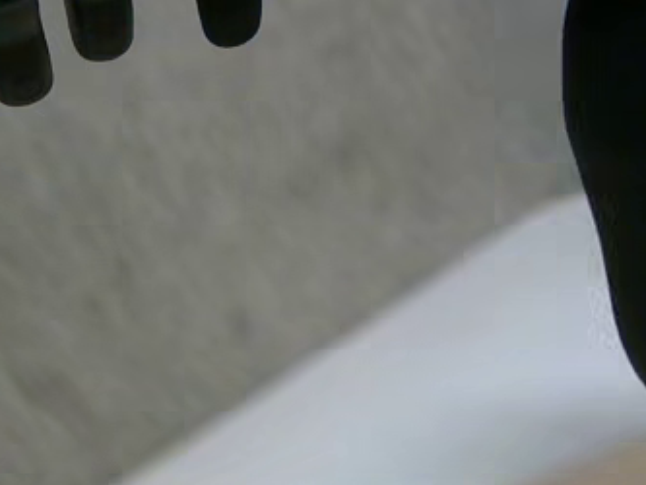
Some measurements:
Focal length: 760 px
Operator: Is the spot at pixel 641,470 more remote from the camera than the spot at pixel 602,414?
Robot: no
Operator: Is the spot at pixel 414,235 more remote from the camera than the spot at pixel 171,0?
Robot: yes
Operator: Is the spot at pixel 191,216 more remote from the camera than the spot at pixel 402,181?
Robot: no
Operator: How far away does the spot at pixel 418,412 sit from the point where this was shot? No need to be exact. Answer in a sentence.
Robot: In camera coordinates, the spot at pixel 418,412 has a depth of 51 cm.
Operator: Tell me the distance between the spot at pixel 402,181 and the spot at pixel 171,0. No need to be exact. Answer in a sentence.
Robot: The 3D distance between the spot at pixel 402,181 and the spot at pixel 171,0 comes to 29 cm.
